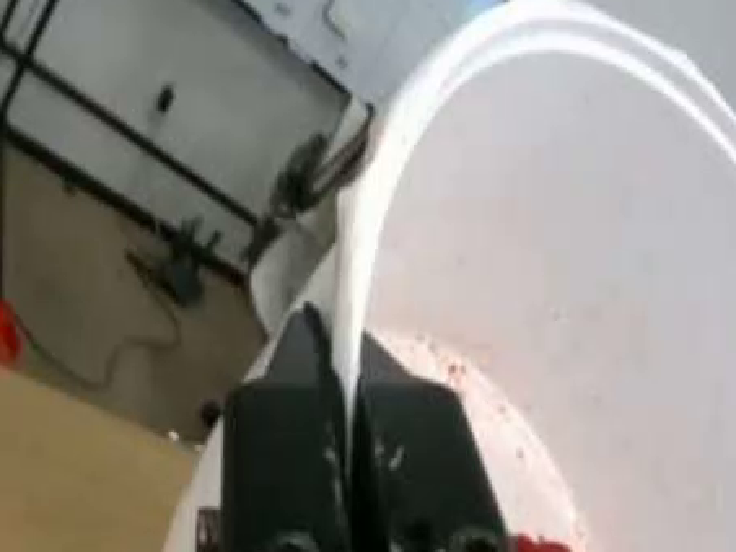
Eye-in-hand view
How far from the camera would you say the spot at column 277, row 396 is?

120 millimetres

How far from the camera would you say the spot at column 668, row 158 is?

222 millimetres

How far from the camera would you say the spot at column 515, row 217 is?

224 millimetres

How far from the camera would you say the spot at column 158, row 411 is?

2618 millimetres

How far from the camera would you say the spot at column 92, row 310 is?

2702 millimetres

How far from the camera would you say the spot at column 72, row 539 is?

597 millimetres

